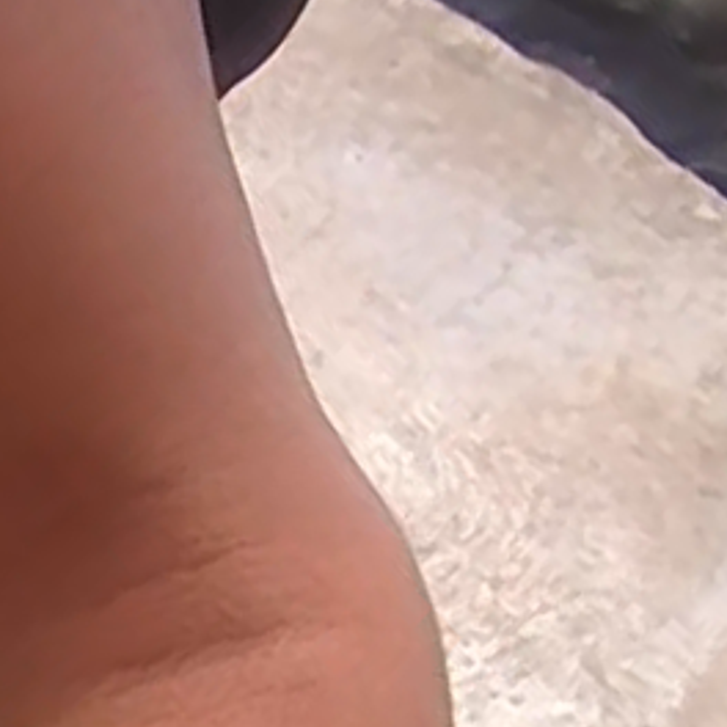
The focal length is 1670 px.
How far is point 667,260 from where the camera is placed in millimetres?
735

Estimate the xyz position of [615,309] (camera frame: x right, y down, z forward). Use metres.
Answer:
(0.109, -0.023, 0.719)

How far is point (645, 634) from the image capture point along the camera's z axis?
566 millimetres

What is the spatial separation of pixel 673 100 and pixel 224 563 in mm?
845

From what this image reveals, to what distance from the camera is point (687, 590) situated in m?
0.583

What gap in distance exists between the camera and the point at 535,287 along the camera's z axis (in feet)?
2.425

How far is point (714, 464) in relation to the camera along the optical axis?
634 mm

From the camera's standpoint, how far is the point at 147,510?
188mm

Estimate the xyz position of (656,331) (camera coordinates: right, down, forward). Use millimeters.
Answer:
(124, -14, 703)

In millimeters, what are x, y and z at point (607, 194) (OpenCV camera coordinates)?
(117, -81, 793)

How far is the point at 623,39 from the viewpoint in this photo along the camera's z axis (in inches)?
39.35

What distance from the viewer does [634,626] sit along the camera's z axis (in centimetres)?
57.0

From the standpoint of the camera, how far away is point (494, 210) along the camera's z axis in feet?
2.608
